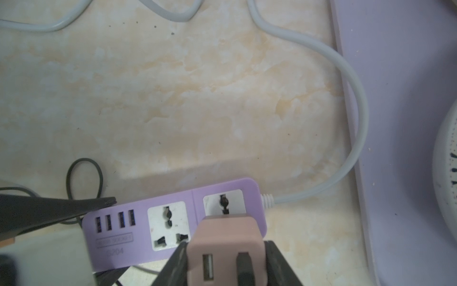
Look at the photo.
Euclidean distance to the pinkish plug cube at (226, 238) from fingertips	2 cm
in-plane offset from the gripper axis to the pale purple tray at (395, 99)	right by 16 cm, up by 6 cm
